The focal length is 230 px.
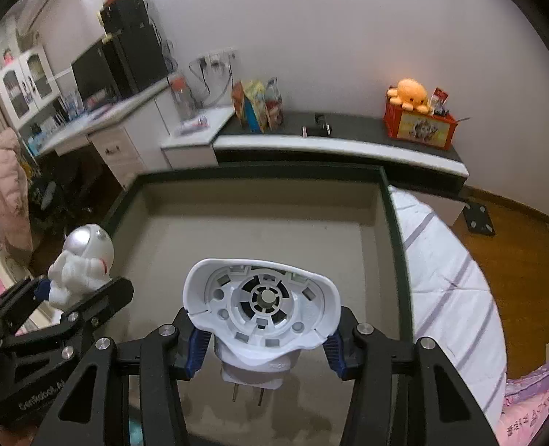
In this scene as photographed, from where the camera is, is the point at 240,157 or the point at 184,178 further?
the point at 240,157

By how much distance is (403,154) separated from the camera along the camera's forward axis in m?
0.79

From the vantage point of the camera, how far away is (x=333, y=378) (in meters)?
0.13

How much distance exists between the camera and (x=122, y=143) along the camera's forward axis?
810 millimetres

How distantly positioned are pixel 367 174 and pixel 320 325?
16.4cm

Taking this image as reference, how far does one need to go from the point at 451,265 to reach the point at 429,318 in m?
0.06

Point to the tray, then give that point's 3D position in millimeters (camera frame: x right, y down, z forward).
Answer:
[393,236], at (91, 10, 156)

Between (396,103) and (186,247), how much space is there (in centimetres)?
95.2

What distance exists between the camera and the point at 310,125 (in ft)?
3.17

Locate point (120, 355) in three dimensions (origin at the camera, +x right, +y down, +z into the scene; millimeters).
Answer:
(-56, 49, 58)

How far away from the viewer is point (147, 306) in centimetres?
18.5

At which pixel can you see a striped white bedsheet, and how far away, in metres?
(447, 272), 0.169 metres

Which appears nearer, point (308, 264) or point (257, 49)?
point (308, 264)

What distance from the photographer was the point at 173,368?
0.06m

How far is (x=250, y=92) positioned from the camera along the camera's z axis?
34.27 inches

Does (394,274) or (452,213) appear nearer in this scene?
(394,274)

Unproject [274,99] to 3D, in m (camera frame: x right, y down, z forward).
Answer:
(0.004, -0.550, 0.896)

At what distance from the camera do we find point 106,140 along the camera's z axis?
80.1 cm

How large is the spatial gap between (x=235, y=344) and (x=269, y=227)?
159 mm
